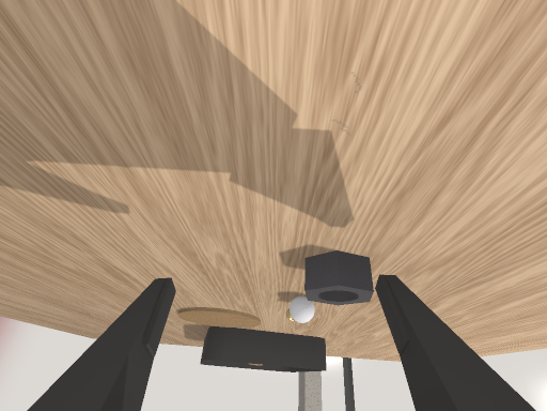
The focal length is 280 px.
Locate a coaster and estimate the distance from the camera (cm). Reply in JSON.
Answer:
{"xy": [219, 317], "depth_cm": 33.9}

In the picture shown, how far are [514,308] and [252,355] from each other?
0.320 meters

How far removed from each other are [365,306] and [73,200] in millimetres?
246

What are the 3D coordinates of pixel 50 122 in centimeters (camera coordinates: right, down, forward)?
(-7.3, -2.7, 9.1)

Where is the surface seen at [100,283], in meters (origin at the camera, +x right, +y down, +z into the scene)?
(-0.159, 0.071, 0.257)

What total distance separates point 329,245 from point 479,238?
0.073 m

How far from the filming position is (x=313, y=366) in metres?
0.422

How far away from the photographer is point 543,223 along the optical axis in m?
0.122

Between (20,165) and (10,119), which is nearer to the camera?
(10,119)

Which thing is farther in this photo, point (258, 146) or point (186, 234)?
point (186, 234)

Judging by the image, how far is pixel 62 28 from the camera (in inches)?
2.59

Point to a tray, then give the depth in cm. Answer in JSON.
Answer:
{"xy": [263, 350], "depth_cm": 41.7}

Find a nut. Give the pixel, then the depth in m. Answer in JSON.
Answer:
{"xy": [338, 277], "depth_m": 0.152}

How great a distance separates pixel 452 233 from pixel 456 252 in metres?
0.024

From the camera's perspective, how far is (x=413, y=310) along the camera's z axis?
0.106 meters

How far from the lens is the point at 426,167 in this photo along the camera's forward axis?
3.84 inches

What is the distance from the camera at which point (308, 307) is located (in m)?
0.235

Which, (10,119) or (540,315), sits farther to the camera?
(540,315)

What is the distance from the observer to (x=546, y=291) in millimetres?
196

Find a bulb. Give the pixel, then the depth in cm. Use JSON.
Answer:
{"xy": [300, 309], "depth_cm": 23.3}

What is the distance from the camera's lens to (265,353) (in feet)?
1.362
